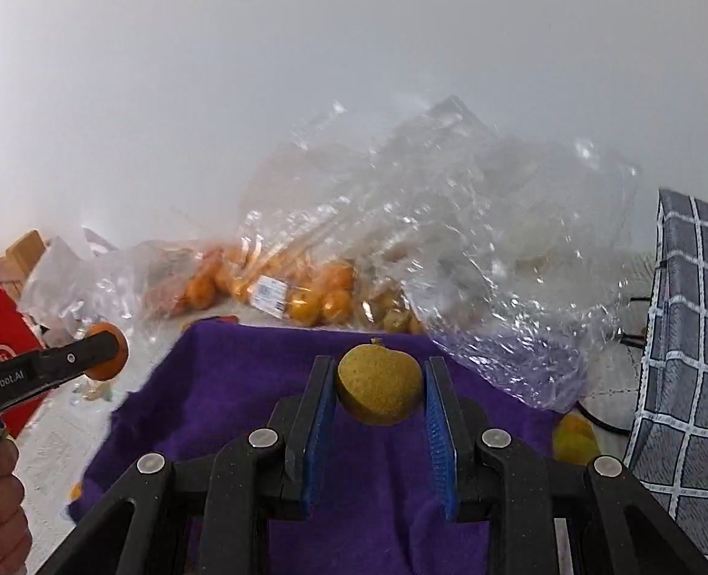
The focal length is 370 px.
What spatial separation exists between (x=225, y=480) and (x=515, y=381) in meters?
0.203

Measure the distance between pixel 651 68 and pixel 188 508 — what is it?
0.458 metres

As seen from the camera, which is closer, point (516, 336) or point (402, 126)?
point (516, 336)

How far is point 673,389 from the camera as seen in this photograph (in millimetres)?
160

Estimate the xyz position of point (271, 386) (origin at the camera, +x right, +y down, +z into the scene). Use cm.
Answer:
(-7.4, 8.8, 31.9)

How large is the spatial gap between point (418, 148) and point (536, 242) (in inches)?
6.15

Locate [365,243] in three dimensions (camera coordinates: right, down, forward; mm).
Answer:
(11, -44, 377)

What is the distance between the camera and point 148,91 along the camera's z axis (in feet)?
1.396

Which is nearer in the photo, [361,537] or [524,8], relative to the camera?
[361,537]

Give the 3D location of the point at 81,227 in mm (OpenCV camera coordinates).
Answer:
(-615, -126, 666)

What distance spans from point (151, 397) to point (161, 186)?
0.359 m

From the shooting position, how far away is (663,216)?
0.772ft

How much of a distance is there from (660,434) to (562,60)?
334 millimetres

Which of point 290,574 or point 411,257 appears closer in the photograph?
point 290,574

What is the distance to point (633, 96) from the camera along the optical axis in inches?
10.26

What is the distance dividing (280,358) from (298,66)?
1.013ft

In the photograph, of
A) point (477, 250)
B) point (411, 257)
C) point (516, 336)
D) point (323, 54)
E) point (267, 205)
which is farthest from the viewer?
point (267, 205)

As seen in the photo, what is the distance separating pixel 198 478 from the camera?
0.068 meters

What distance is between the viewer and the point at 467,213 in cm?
28.1

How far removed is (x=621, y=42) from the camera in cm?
23.4

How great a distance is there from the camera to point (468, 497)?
0.063 m

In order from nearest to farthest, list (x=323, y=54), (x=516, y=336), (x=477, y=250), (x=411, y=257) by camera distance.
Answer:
(x=516, y=336) < (x=477, y=250) < (x=411, y=257) < (x=323, y=54)

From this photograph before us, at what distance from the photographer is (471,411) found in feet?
0.292
